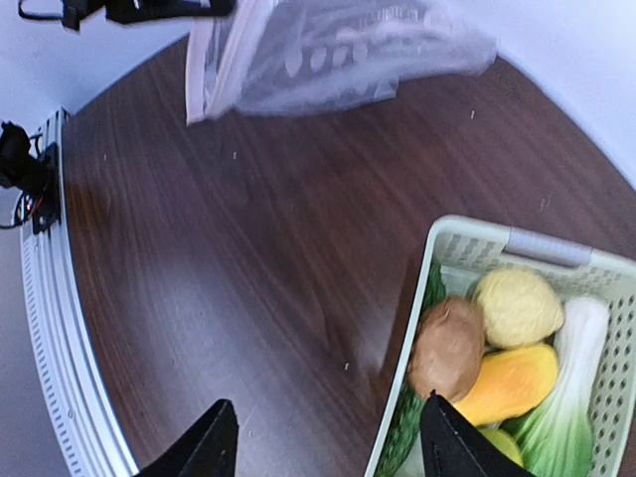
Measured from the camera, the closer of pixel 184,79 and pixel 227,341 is pixel 227,341.
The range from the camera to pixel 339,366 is 11.8 inches.
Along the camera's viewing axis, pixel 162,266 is 14.4 inches out.
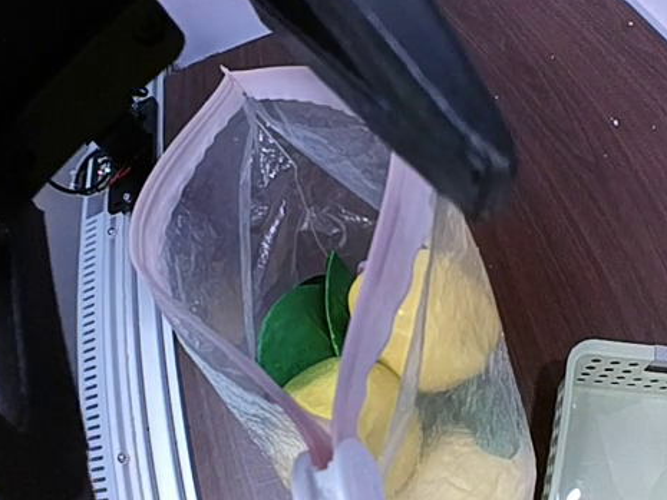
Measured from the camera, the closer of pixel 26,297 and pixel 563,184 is pixel 26,297.
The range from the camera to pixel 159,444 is 16.4 inches.
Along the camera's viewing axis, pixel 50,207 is 24.4 inches out.
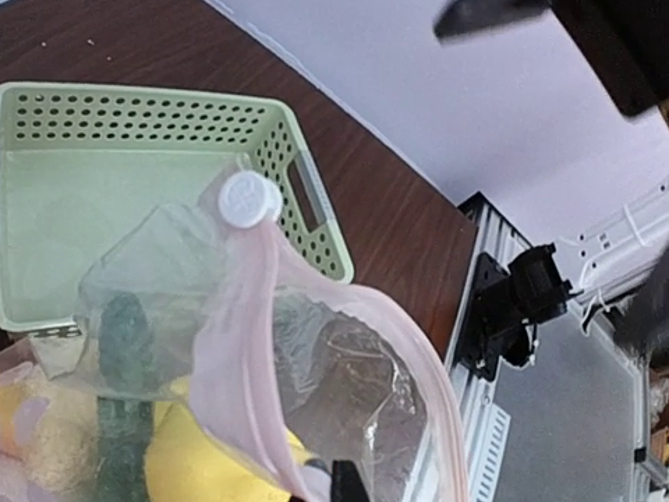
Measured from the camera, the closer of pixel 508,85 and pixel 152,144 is pixel 152,144.
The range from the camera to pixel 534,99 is 23.9 inches.
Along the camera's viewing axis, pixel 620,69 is 5.4 inches out.
